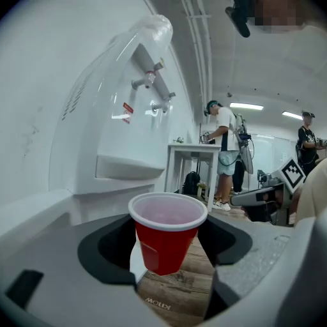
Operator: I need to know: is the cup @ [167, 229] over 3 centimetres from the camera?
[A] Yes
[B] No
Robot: A
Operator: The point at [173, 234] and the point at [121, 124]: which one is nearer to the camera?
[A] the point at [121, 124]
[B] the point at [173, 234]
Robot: B
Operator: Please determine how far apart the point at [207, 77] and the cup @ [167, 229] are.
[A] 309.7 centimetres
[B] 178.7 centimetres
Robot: A
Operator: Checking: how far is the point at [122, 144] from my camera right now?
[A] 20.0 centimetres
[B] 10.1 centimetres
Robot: A
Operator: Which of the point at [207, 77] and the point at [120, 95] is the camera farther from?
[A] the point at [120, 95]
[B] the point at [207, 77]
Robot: B
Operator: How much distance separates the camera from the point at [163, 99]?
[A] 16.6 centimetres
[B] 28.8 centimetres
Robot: B
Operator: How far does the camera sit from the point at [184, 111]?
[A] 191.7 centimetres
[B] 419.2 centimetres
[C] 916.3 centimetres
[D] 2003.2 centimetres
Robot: A
